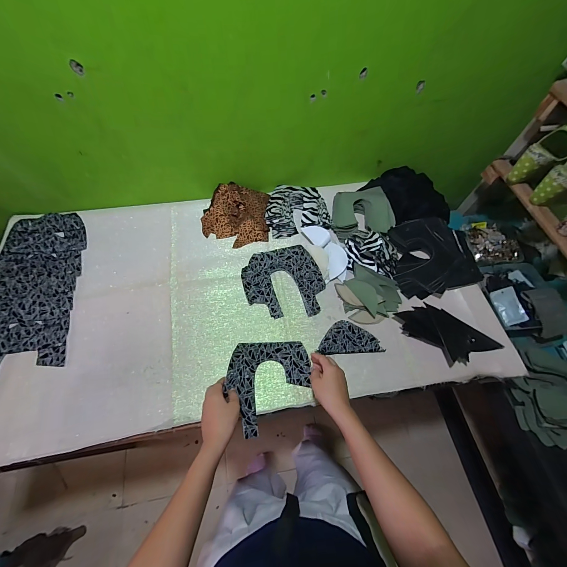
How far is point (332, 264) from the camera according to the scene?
688 millimetres

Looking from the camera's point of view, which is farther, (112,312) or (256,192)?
(256,192)

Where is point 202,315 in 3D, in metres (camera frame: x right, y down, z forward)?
(-0.192, 0.076, 0.632)

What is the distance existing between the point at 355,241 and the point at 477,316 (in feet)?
1.129

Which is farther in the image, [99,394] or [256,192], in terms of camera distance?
[256,192]

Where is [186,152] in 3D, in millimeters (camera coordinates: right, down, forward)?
(-242, -327, 665)

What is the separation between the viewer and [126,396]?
1.772 ft

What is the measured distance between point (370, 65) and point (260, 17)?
24.8 centimetres

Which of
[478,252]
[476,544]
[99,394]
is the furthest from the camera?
[476,544]

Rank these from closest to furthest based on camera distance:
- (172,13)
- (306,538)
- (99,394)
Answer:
(306,538) < (172,13) < (99,394)

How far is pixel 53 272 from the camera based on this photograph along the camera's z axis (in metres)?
0.658

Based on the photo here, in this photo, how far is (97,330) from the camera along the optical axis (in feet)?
1.977

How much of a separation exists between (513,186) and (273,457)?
50.13 inches

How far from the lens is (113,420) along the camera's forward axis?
20.33 inches

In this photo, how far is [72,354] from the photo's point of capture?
22.82 inches

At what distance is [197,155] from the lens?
67.9cm

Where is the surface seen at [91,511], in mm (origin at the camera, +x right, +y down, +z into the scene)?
(-758, 901, 1050)

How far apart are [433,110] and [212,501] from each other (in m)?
1.498

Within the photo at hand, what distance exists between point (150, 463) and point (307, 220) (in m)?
1.195

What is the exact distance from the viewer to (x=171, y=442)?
46.58 inches

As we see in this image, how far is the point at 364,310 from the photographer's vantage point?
64.6cm

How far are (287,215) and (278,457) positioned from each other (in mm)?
1007

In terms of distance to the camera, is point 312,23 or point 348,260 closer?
point 312,23
